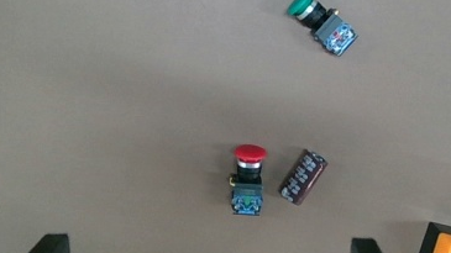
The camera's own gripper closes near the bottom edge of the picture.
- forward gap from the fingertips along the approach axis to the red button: 38.3 cm
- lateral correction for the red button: right
